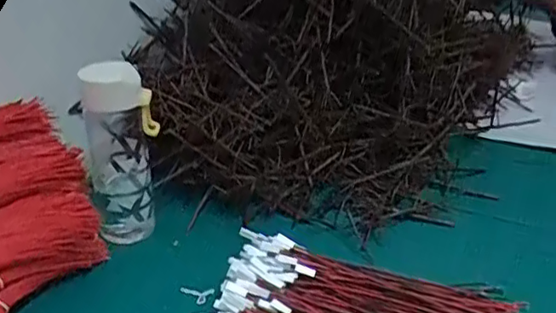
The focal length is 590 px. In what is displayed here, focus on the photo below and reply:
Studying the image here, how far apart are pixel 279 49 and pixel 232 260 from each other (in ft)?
0.89

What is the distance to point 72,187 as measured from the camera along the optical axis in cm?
57.8

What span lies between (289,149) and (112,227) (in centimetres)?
21.2

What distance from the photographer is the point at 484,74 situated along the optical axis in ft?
3.03

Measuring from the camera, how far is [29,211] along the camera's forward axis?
54.1 cm

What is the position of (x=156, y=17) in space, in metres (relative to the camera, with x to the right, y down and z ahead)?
(-0.150, -0.171, 0.732)

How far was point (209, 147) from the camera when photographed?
0.66 m

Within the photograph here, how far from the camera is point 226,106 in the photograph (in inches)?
26.03

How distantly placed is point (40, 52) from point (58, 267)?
0.973ft

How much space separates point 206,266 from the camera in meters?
0.59

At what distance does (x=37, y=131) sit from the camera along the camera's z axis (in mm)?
573

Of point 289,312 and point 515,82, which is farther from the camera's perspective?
point 515,82

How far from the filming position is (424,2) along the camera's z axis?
0.57 metres

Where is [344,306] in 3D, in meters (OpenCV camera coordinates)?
(0.061, 0.137, 0.541)

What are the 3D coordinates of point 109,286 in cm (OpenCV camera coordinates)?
(-16.6, 12.8, 58.7)

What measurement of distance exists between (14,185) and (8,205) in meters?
0.02

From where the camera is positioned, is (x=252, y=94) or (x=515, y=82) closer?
(x=252, y=94)

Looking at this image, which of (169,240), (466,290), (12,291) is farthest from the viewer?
(169,240)

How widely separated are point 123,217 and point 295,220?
0.609 feet

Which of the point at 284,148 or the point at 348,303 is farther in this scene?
the point at 284,148

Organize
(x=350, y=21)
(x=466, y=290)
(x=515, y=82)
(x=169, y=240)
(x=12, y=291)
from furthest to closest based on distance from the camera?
1. (x=515, y=82)
2. (x=350, y=21)
3. (x=169, y=240)
4. (x=466, y=290)
5. (x=12, y=291)

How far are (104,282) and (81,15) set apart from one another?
32.0cm

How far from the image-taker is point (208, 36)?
2.255 feet
